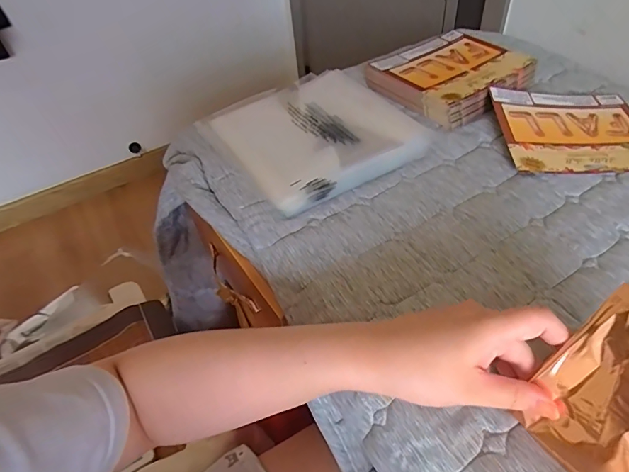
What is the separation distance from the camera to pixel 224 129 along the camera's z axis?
0.57 metres

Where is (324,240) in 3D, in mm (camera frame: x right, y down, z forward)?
(11, 5, 433)

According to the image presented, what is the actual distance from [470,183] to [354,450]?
314 mm

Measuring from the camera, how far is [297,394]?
331mm

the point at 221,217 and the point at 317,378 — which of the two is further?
the point at 221,217

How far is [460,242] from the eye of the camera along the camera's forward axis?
1.371 ft

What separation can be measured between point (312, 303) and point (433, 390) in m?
0.15

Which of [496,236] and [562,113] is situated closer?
[496,236]

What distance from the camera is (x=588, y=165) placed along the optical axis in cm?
47.9

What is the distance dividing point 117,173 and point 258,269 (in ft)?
4.38

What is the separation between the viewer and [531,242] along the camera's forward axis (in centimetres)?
40.9

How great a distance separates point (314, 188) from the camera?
47.5 centimetres

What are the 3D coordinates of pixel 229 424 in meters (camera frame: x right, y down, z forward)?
(-0.071, 0.160, 0.367)

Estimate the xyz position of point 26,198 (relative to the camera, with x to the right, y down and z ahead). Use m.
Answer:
(-0.950, -0.126, 1.494)

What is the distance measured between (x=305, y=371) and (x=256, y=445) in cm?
37.3

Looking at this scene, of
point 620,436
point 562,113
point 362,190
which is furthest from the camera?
point 562,113

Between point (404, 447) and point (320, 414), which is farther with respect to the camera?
point (320, 414)

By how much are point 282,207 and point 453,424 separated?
10.64 inches

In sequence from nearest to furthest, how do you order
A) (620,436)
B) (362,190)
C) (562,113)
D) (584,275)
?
(620,436), (584,275), (362,190), (562,113)

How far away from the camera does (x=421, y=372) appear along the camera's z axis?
279mm

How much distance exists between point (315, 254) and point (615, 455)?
28.1 centimetres

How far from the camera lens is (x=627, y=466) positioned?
0.24 meters

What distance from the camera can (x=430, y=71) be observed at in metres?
0.61
